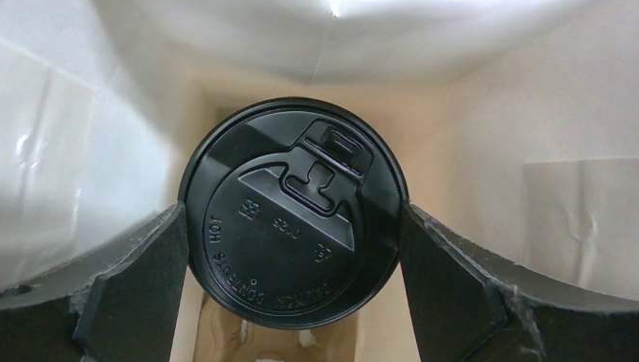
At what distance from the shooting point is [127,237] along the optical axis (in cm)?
10.8

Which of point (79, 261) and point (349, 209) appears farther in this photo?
point (349, 209)

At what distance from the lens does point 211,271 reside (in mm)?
148

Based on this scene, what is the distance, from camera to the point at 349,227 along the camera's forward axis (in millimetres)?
151

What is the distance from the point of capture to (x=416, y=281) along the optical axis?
0.418 ft

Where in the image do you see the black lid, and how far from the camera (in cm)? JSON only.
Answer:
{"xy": [293, 212], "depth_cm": 14.9}

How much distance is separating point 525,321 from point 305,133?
96mm

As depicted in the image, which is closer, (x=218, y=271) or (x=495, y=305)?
(x=495, y=305)

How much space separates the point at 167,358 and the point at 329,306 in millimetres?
58

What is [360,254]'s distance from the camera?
0.152m

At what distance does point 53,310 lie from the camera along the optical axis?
6.3 centimetres

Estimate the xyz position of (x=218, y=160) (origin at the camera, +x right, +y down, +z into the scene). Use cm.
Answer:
(-3.6, -0.7, 14.6)

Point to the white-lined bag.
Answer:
[20,147]

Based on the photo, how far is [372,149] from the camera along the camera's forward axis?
14.9cm

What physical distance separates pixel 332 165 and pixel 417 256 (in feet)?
0.142

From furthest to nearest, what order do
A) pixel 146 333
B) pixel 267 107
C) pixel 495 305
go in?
pixel 267 107 > pixel 146 333 > pixel 495 305

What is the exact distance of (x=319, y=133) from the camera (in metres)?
0.147

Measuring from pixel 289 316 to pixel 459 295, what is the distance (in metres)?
0.074

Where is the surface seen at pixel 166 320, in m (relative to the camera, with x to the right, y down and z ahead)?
(-0.044, 0.040, 0.118)
